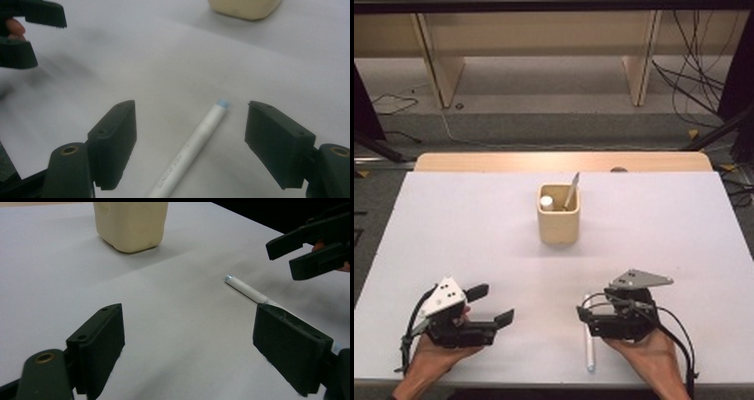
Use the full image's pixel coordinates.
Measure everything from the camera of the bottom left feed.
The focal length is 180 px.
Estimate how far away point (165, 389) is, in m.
0.133
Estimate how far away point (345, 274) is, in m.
0.361
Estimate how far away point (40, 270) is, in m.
0.203
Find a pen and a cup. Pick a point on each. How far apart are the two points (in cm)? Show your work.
Pen: at (248, 290), depth ≈ 23.5 cm
Cup: at (131, 223), depth ≈ 22.4 cm
Gap in the image plane ≈ 17.2 cm
Depth gap = 23.5 - 22.4 = 1.1 cm
Total distance = √(gap in the image plane² + depth gap²) = √(17.2² + 1.1²) = 17.2 cm
